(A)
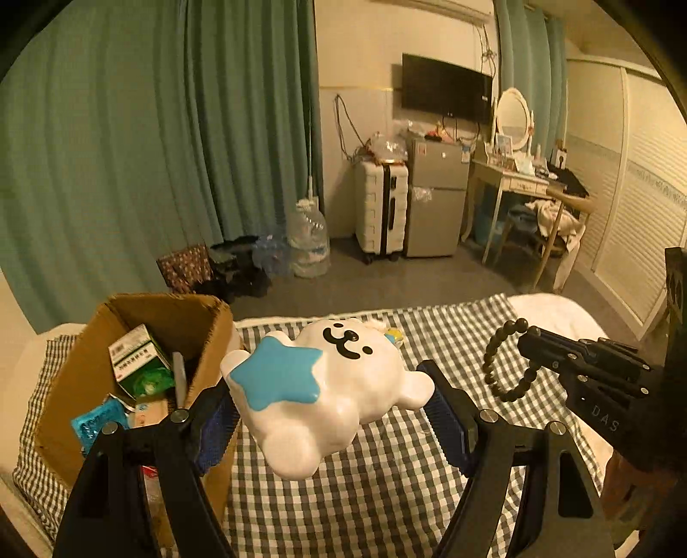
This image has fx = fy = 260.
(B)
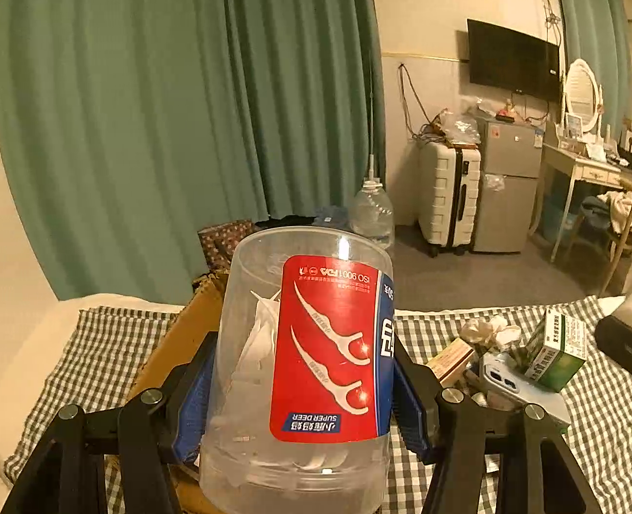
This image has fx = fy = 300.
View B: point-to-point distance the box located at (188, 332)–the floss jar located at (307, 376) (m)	0.28
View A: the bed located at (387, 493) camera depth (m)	0.23
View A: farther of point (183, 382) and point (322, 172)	point (322, 172)
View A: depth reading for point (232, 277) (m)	1.55
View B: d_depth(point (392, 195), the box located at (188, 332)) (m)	1.62
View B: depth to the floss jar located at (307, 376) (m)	0.07
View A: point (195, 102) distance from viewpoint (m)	1.28
